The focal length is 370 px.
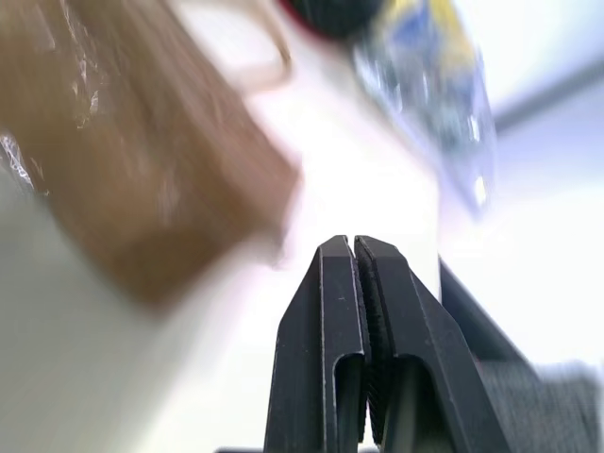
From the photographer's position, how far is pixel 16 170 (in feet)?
0.407

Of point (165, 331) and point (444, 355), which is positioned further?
point (165, 331)

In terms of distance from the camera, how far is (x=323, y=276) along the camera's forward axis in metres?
0.073

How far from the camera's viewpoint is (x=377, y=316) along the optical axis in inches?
2.60

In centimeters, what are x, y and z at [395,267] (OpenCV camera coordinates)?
(1.9, 0.8, 7.4)

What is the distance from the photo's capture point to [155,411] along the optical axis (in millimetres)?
121

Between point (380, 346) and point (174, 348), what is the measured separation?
9.5cm

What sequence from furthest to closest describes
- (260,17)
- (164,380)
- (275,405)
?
(260,17) > (164,380) > (275,405)

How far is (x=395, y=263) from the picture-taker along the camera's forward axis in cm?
7.5

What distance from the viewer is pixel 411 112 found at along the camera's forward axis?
355 mm

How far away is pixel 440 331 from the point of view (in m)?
0.063

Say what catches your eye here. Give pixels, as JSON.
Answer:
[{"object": "bag", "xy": [141, 171]}]

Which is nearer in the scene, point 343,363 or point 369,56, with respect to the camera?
point 343,363

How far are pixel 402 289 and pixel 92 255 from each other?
4.30 inches

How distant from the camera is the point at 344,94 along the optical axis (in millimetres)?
347

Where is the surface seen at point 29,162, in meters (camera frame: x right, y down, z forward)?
(-0.092, -0.021, 0.125)
